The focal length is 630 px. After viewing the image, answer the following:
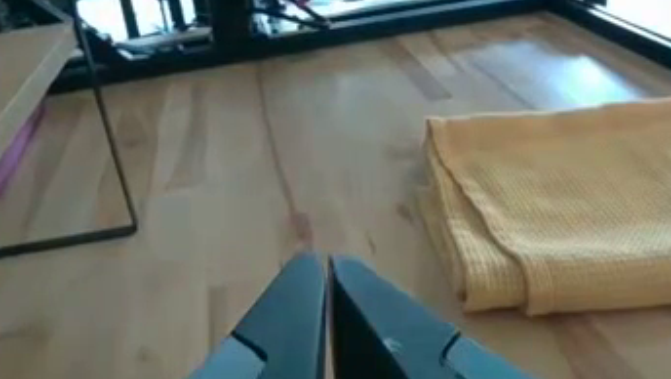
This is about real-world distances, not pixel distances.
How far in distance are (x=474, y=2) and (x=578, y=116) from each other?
36.0 cm

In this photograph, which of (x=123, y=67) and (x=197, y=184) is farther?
(x=123, y=67)

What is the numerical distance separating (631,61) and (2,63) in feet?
1.744

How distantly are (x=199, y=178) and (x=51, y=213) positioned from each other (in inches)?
4.46

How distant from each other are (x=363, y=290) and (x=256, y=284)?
280 millimetres

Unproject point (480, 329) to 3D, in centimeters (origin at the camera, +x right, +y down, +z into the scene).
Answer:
(7.0, 6.8, 31.7)

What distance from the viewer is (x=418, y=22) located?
0.747 metres

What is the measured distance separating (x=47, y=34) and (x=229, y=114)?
26.5 cm

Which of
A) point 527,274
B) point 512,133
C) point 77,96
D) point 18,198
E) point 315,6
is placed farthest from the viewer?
point 315,6

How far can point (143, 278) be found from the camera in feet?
1.236

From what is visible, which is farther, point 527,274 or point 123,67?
point 123,67

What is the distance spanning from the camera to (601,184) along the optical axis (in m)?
0.395

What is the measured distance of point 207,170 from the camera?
1.613 feet

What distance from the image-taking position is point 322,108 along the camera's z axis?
578mm

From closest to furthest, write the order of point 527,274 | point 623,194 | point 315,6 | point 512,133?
1. point 527,274
2. point 623,194
3. point 512,133
4. point 315,6

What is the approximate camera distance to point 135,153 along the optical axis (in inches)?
21.10

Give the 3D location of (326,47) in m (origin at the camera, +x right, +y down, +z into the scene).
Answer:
(-0.012, -0.163, 0.728)

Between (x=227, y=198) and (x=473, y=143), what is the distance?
17.5cm

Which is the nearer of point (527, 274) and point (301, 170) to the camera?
point (527, 274)

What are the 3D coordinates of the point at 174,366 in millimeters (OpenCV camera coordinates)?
(-81, 88, 311)

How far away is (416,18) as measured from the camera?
2.444 ft

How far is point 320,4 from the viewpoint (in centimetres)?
82.4

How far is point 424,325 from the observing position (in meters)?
0.079
